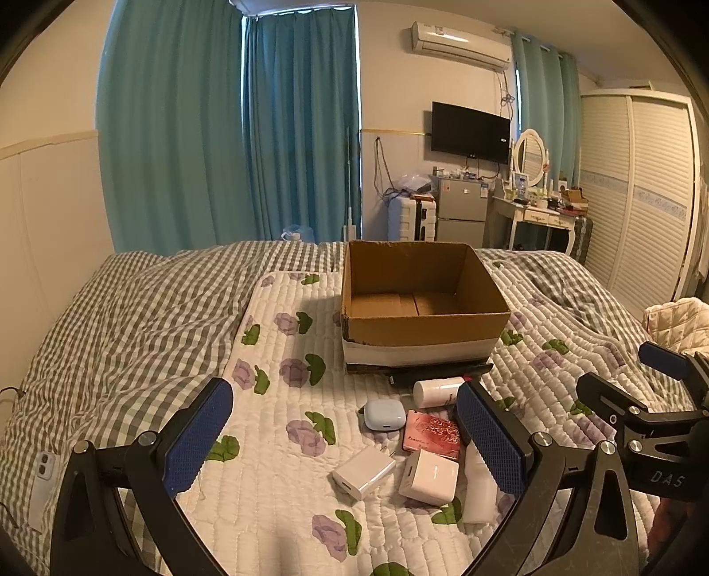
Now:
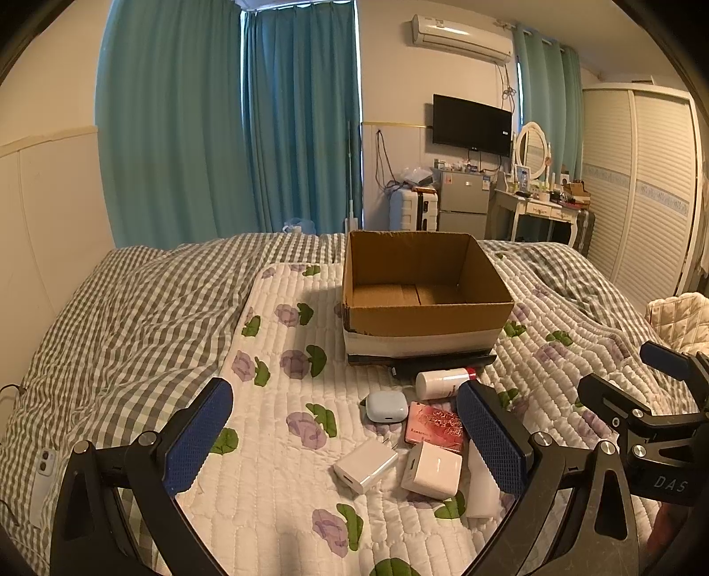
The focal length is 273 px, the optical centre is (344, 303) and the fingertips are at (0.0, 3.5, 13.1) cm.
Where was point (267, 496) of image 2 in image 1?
[267, 501]
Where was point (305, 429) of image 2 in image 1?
[304, 436]
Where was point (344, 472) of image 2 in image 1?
[342, 479]
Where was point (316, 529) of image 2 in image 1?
[316, 534]
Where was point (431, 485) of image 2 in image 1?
[428, 491]
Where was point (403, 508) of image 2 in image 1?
[400, 514]
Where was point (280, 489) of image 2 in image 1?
[280, 495]
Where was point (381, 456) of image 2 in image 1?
[379, 463]
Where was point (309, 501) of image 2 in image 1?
[309, 507]
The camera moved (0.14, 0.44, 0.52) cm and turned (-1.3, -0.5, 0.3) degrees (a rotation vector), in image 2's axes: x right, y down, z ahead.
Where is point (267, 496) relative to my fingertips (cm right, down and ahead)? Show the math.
In image 1: (267, 501)
Lens distortion: too large to triangulate
Depth: about 16.5 cm
Right of the camera: about -5.9 cm
Down from the camera: about 14.8 cm
From the fingertips = (right, down, depth) - fingertips = (-5.9, 14.8, 16.5) - (0.0, 3.5, 13.1) = (-5.9, 11.3, 3.4) cm
Between the fingers? no
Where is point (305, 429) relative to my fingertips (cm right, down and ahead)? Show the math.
In image 1: (304, 436)
Lens distortion: small
Corrected for the turn = (304, 436) rotated by (1.3, 0.5, -0.3) degrees = (308, 428)
Parallax in x = 308 - 305 = 3 px, too small to triangulate
Depth: about 25.4 cm
Right of the camera: about -3.9 cm
Down from the camera: about 12.7 cm
From the fingertips = (right, down, depth) - fingertips = (-3.9, 12.7, 25.4) - (0.0, 3.5, 13.1) = (-3.9, 9.2, 12.3) cm
Between the fingers? no
